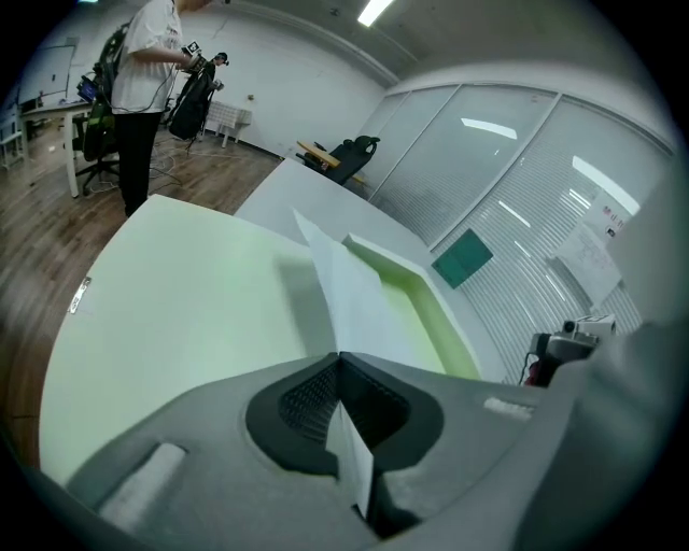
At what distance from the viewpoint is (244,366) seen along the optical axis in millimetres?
128

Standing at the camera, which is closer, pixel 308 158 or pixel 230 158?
pixel 308 158

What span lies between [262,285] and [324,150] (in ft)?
13.48

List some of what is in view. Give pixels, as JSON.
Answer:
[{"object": "sheet", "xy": [355, 312]}]

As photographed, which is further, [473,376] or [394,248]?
[394,248]

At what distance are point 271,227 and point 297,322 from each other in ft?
0.61

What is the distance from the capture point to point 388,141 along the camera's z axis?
1.88 m

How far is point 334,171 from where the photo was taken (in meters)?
1.46

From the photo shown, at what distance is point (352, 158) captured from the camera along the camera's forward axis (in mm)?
1307

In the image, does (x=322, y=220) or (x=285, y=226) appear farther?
(x=322, y=220)

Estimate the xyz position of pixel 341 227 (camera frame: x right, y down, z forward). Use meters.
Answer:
(-0.001, -0.135, 0.457)

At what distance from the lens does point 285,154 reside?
3.23m

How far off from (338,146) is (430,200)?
3106mm

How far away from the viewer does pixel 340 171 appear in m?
1.35

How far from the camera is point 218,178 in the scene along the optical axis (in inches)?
63.80

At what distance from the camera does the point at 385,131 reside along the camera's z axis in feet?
6.53

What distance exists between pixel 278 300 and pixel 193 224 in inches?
6.71

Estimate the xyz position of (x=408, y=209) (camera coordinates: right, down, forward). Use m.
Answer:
(0.592, -0.584, 1.341)
